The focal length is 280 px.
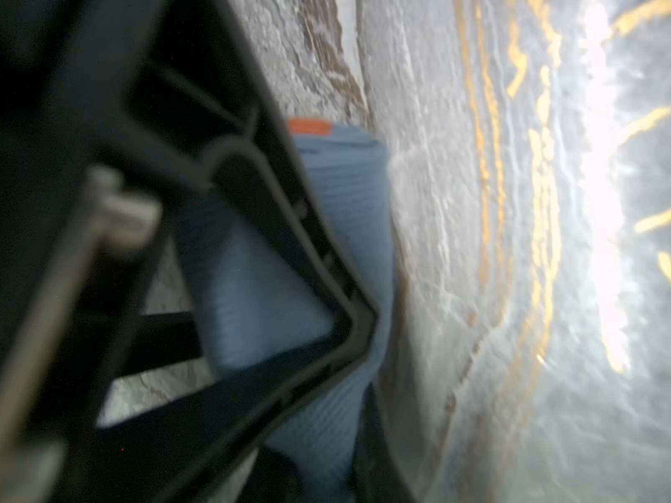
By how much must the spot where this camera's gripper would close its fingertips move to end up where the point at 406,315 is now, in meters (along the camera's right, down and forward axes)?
(0.025, -0.027, -0.003)

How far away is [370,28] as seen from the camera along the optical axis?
0.080 meters

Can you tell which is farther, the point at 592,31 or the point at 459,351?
the point at 459,351

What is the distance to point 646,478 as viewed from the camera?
7.8 cm

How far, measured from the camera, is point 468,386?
91 mm

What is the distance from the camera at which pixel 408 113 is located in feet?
0.265

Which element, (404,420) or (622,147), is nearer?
(622,147)

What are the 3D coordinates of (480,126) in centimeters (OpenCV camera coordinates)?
(3.9, -3.1, 7.5)

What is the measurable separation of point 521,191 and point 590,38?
0.034m

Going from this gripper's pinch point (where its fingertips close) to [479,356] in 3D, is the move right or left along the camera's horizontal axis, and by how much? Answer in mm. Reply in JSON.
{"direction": "right", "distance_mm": 46}

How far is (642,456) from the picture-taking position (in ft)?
0.253

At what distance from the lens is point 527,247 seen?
77 mm

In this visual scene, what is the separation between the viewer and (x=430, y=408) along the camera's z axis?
0.320 feet

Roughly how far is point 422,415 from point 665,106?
10.0 cm

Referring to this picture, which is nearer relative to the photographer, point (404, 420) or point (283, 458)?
point (283, 458)

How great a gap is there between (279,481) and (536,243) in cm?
8.3

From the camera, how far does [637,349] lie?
2.85 inches

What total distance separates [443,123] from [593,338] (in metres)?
0.066

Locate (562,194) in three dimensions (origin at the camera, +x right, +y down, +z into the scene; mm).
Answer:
(57, -14, 71)

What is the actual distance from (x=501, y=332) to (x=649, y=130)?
0.056m

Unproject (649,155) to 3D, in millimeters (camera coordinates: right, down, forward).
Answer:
(71, -20, 64)

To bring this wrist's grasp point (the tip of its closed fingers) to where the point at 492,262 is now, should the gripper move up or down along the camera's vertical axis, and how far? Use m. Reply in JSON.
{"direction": "up", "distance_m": 0.044}

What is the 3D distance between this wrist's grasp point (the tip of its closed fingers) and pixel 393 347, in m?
0.027

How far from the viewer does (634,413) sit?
7.6 centimetres

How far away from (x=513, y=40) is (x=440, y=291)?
0.064 metres
